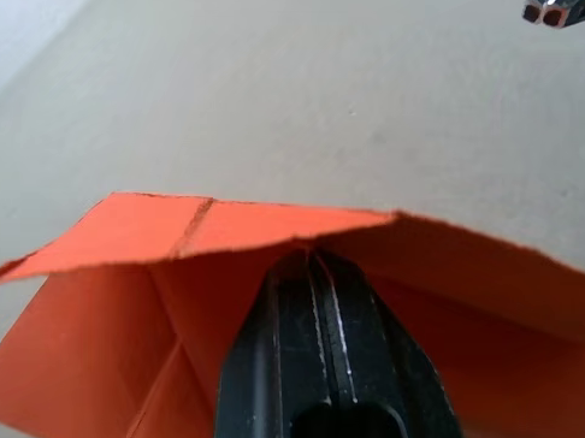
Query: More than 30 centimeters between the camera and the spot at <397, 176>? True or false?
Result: false
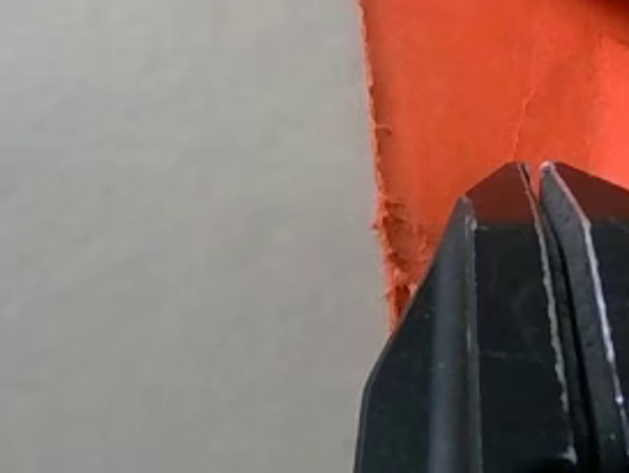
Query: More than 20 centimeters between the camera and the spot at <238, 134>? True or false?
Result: false
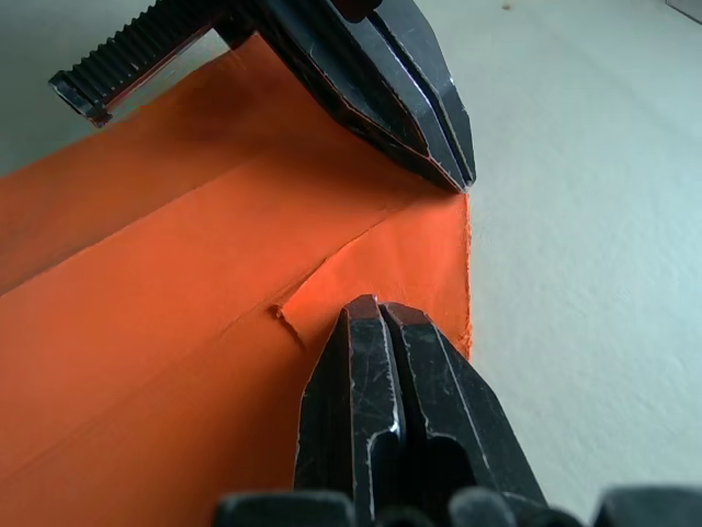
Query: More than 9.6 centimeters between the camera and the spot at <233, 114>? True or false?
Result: true
